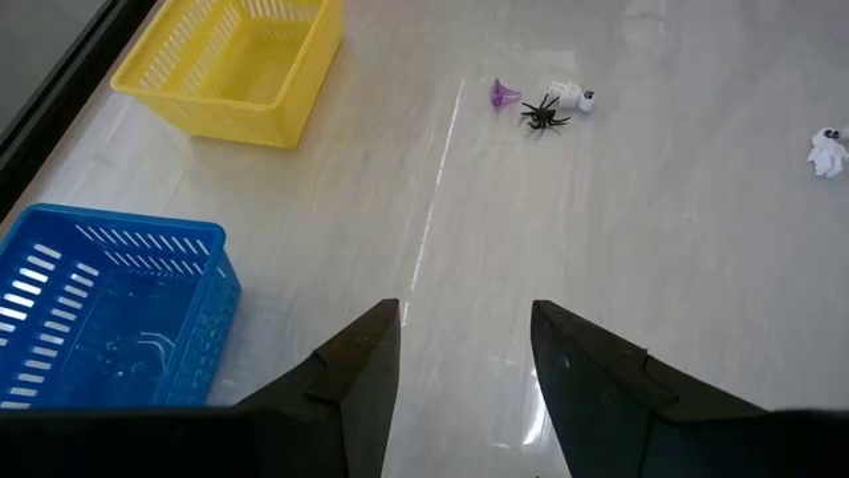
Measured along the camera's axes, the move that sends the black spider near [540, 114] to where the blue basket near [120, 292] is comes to 10.7 in left, 4.9 in down and 1.9 in back.
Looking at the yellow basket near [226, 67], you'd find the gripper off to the right in this shot.
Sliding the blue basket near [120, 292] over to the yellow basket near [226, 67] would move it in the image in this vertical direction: up.
